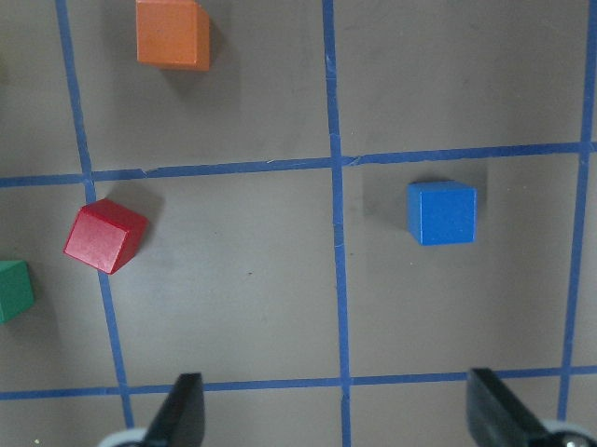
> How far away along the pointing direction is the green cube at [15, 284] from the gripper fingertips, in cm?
Looks like 26.9 cm.
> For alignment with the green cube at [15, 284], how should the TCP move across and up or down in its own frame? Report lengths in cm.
It's 29.8 cm to the left and 2.8 cm down.
